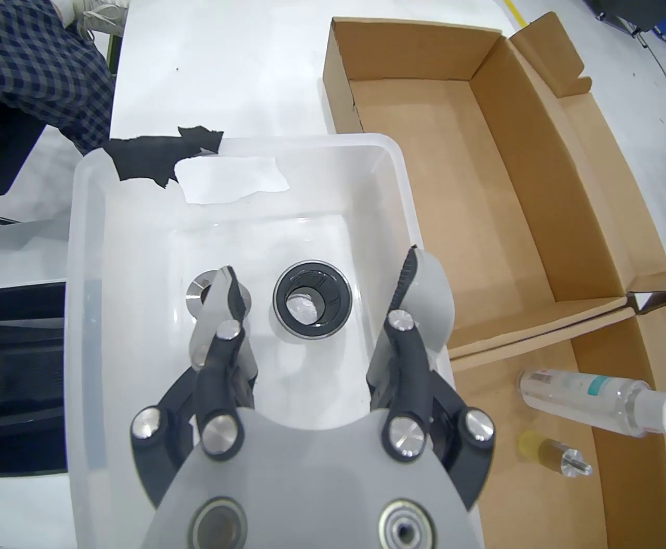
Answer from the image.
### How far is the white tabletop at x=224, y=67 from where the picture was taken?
281 mm

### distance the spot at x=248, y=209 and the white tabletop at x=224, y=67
197 mm

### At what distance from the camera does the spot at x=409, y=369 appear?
72 mm

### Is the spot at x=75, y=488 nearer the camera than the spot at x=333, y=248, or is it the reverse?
the spot at x=75, y=488

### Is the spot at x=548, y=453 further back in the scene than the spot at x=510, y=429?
no

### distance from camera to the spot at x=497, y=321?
236 mm

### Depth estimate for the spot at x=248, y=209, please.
222 mm

